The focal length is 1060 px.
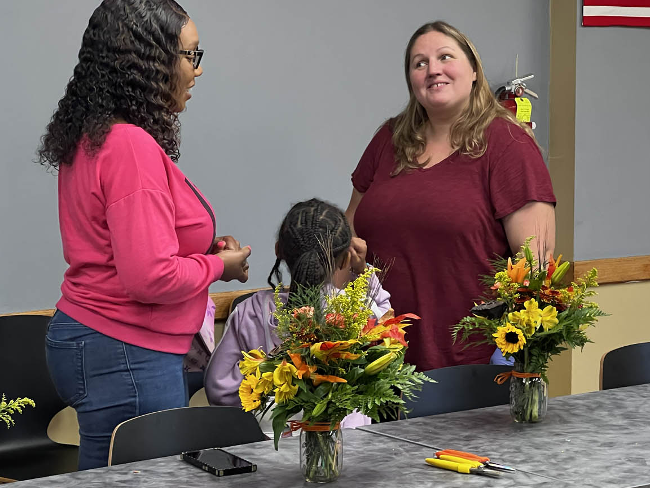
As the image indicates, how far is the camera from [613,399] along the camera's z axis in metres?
2.75

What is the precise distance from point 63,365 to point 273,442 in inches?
23.8

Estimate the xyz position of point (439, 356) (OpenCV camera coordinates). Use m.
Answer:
(0.35, 0.35, 3.25)

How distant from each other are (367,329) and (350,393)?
145 mm

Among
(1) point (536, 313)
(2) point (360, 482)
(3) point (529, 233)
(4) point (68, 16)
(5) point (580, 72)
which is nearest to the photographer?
(2) point (360, 482)

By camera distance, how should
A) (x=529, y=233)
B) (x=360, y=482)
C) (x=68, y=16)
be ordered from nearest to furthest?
1. (x=360, y=482)
2. (x=529, y=233)
3. (x=68, y=16)

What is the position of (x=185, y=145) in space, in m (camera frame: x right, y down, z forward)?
(-0.53, -0.38, 4.06)

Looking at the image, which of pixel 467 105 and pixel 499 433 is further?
pixel 467 105

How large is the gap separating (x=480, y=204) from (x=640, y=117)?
6.75 feet

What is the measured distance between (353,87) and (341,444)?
2.56 meters

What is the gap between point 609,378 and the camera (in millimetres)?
3207

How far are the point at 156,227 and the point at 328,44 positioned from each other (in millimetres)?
2126

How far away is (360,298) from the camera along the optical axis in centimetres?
204

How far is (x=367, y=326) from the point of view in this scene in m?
2.07

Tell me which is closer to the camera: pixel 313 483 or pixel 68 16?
pixel 313 483

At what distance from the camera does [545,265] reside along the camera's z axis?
105 inches

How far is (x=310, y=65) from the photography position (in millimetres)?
4309

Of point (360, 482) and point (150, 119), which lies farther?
point (150, 119)

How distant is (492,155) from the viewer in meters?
3.21

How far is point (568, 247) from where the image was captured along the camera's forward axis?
190 inches

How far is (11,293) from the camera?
3.81 m

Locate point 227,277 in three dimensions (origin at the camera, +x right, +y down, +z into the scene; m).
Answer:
(-0.26, 0.09, 2.82)

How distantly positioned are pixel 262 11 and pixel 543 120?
58.9 inches
